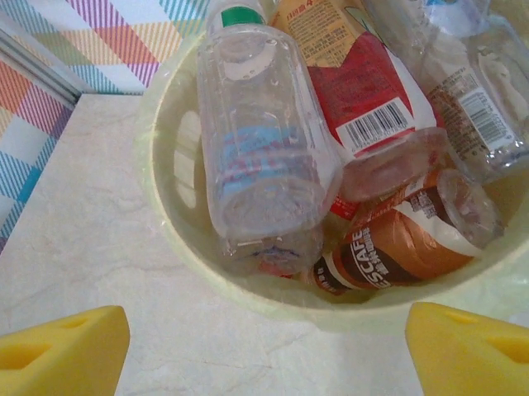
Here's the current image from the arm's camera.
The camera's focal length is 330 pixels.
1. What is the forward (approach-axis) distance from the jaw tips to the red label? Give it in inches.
It's 4.4 in.
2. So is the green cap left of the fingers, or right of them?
The answer is left.
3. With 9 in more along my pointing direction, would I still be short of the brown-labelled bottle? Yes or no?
no
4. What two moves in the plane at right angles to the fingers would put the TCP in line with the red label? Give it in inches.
2.2 in to the right and 1.9 in up to line up with the red label.
